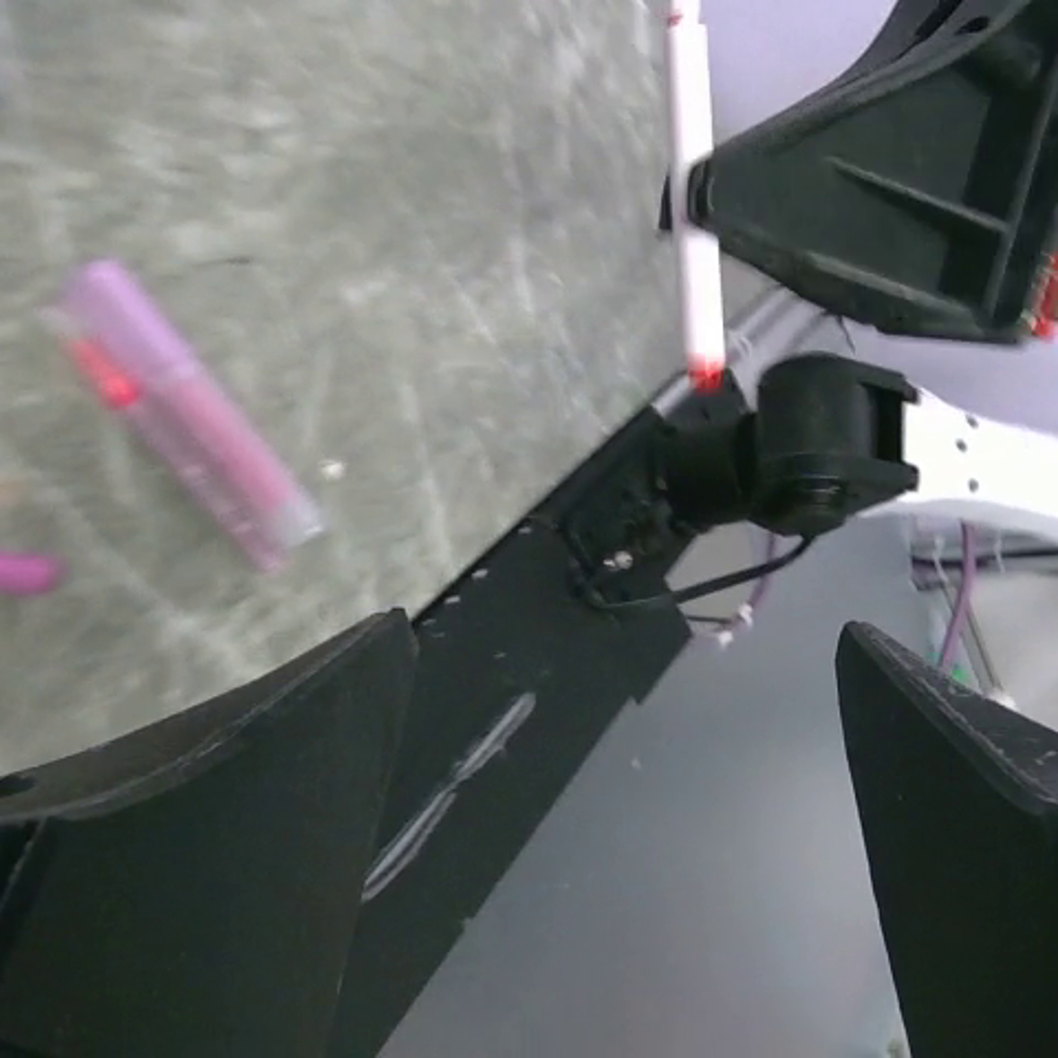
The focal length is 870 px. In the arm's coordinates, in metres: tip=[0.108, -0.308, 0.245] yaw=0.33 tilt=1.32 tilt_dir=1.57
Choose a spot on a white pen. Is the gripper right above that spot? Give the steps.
White pen: pixel (688, 45)
Spot straight below the gripper: (115, 698)
Gap right in the picture ≈ 0.001 m
Gap up in the picture ≈ 0.121 m
Picture right, in the arm's axes = (cos(yaw), sin(yaw)) = (cos(0.33), sin(0.33)) = (0.946, 0.324)
Picture up, in the arm's axes = (-sin(yaw), cos(yaw)) = (-0.324, 0.946)
Move = gap right · picture right + gap up · picture up = 0.001 · (0.946, 0.324) + 0.121 · (-0.324, 0.946) = (-0.038, 0.115) m
New position = tip + move = (0.108, -0.308) + (-0.038, 0.115) = (0.070, -0.193) m
Length of the move = √((-0.038)² + 0.115²) = 0.121 m
Lined up (within 0.02 m)? 0.121 ≥ 0.02, so no
